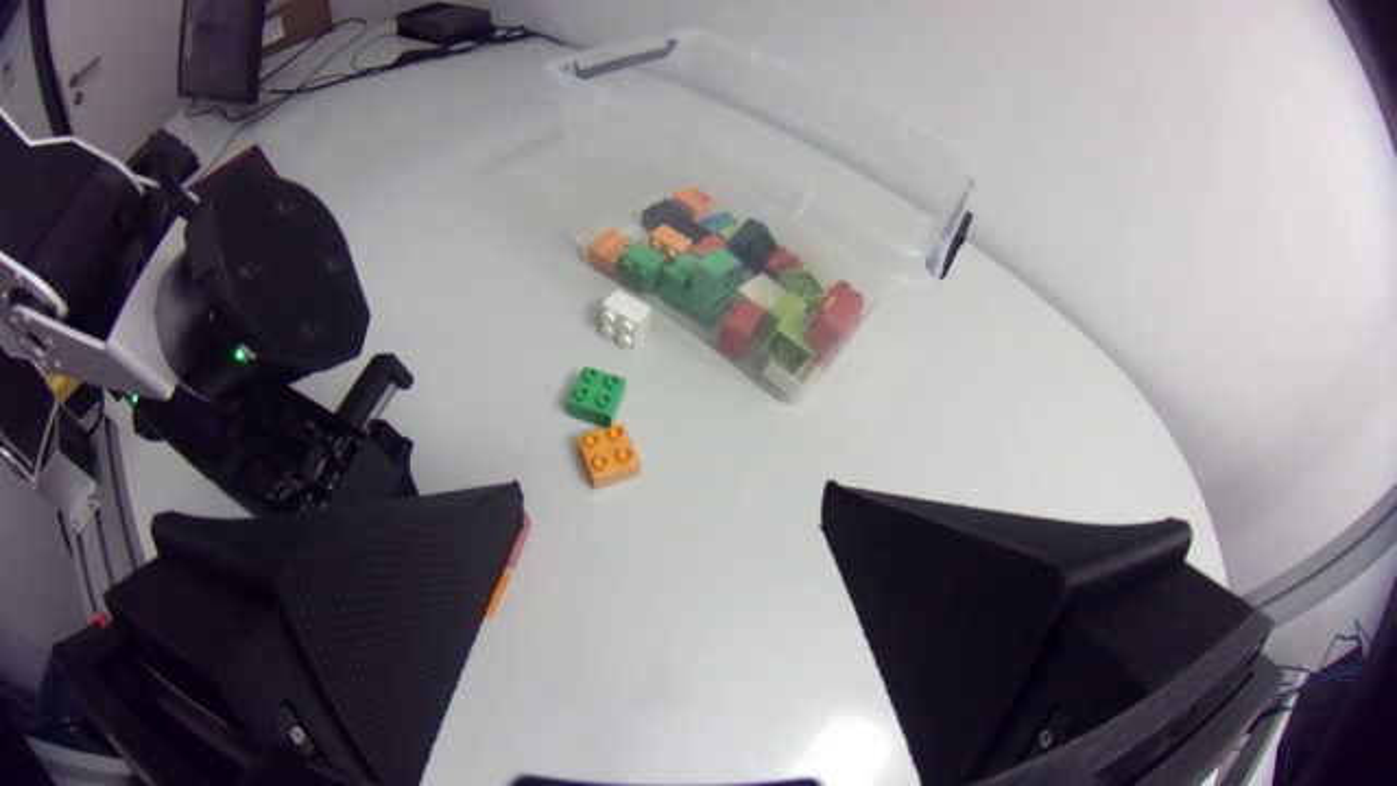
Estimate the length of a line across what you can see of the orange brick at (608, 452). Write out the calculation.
True size ≈ 3.6 cm
Edge pixels: (600, 428), (618, 482)
Size in the image = √((618 − 600)² + (482 − 428)²) = 57 px
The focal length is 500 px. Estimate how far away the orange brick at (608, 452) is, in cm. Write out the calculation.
Distance from the camera = focal length × true size / size in the image = 500 × 3.6 / 57 = 31.6 cm
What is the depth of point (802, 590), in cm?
28.5
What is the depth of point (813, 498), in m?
0.324
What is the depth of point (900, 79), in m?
0.499
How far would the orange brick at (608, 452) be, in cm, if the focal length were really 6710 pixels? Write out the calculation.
Distance from the camera = focal length × true size / size in the image = 6710 × 3.6 / 57 = 423.8 cm
